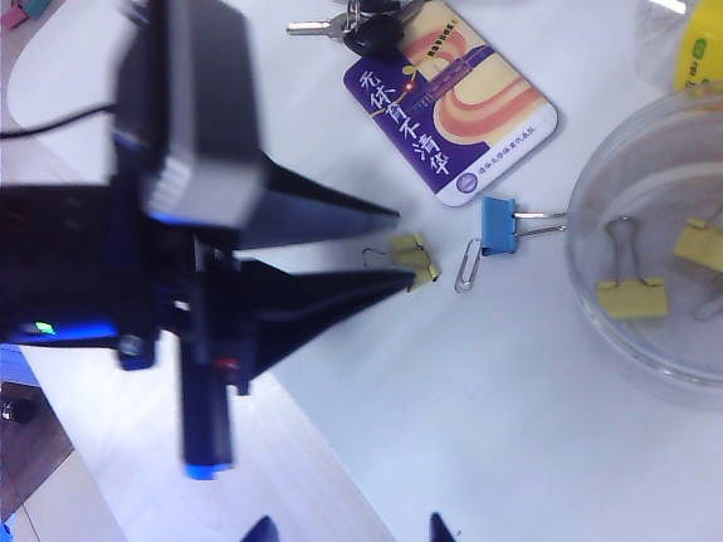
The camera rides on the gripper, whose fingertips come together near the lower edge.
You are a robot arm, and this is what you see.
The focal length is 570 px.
**Question:** Within 30 millimetres, is the end effector aimed at the blue clip at (498, 239)? Yes or no?
**Answer:** no

**Question:** What's the z-distance of the blue clip at (498, 239) from the camera?
**Answer:** approximately 258 millimetres

**Question:** What's the along-axis gap between the gripper tips and the paper clip at (638, 298)?
**Answer:** approximately 134 millimetres

**Question:** hmm, the paper clip at (638, 298)... left of my hand or right?
**Answer:** right

